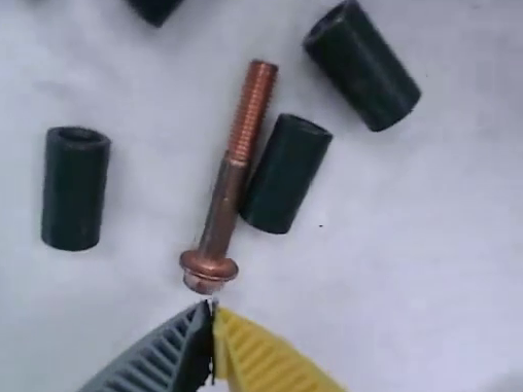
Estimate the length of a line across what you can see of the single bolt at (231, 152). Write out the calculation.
Physical size: about 7.9 cm
Edge pixels: (203, 293), (249, 64)
Size in the image = sqrt((249 - 203)^2 + (293 - 64)^2) = 234 px
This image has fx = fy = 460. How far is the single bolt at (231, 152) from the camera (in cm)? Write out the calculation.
Depth = focal length * physical size / size in the image = 460 * 7.9 / 234 = 15.5 cm
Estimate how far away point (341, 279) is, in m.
0.182
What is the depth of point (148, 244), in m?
0.172
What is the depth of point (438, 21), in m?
0.143
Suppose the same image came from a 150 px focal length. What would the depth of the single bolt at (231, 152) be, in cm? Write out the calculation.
Depth = focal length * physical size / size in the image = 150 * 7.9 / 234 = 5.1 cm
